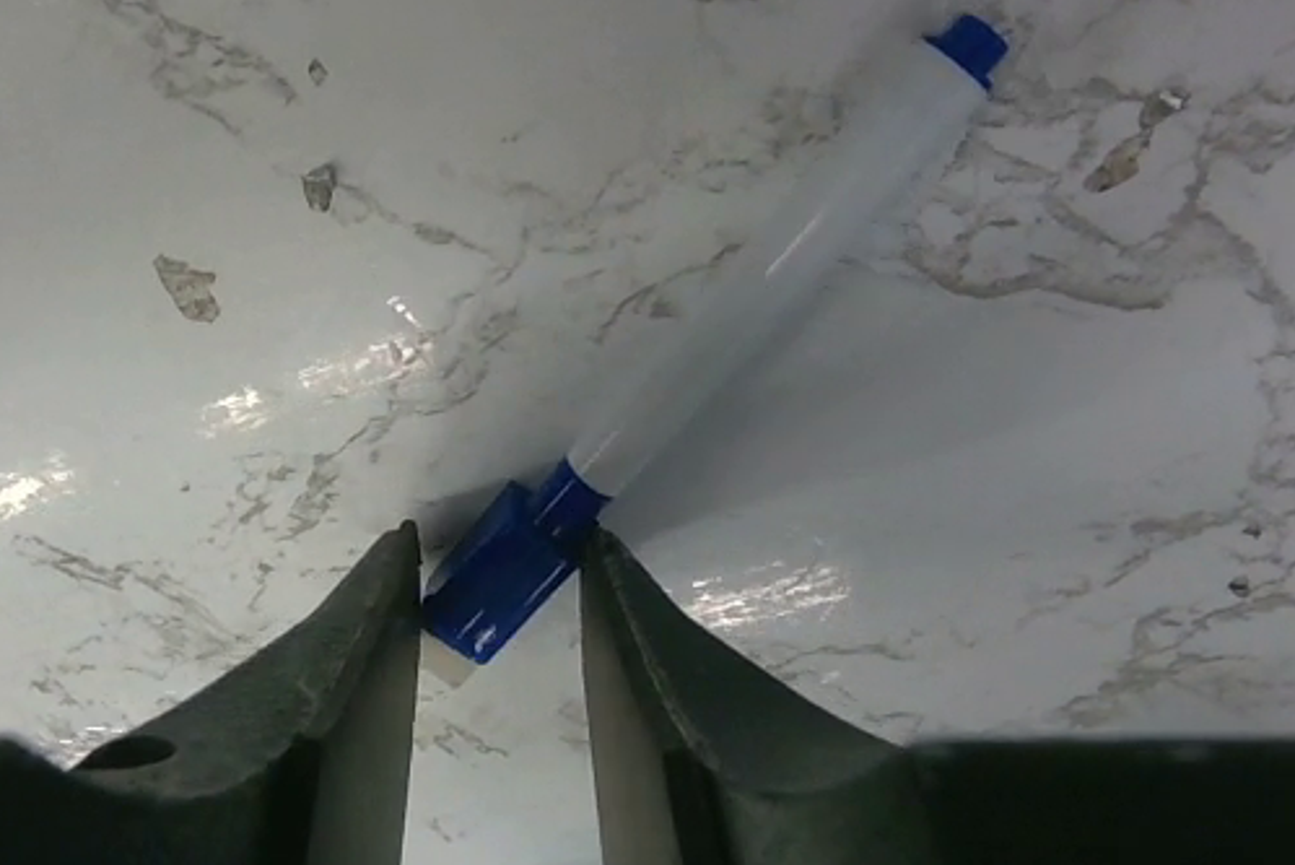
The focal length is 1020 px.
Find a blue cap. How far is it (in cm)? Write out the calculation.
Pixel: (512, 559)
Opposite edges: (441, 641), (581, 480)
Size in the image = √((581 − 441)² + (641 − 480)²) = 213 px
Actual size ≈ 3.1 cm
Depth = focal length × actual size / size in the image = 1020 × 3.1 / 213 = 14.8 cm
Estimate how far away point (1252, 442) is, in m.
0.134
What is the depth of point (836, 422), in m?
0.139
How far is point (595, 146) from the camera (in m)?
0.127
